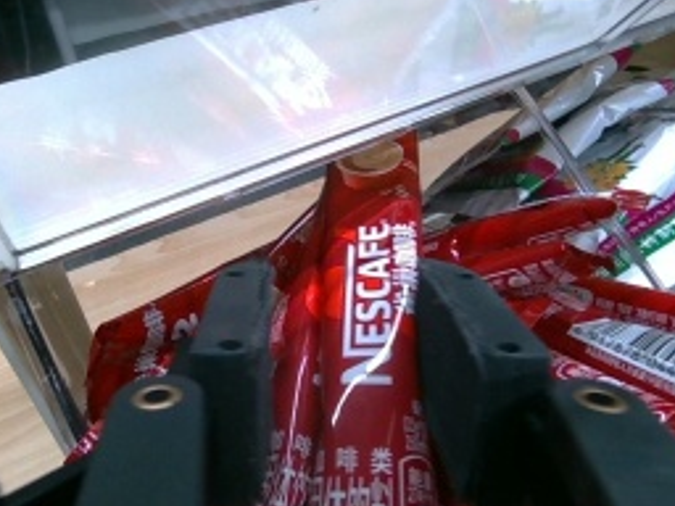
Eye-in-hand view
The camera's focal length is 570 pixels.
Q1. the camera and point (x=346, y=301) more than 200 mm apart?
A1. No

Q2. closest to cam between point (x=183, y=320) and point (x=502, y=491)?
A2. Point (x=502, y=491)

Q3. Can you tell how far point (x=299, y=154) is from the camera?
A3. About 109 mm

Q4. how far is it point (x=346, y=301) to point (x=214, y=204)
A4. About 29 mm

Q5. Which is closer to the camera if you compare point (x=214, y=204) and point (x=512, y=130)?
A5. Point (x=214, y=204)

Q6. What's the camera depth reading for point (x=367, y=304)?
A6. About 93 mm

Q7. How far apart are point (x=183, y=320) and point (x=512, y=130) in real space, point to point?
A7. About 124 mm

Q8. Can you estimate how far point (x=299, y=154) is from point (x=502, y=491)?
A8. About 67 mm

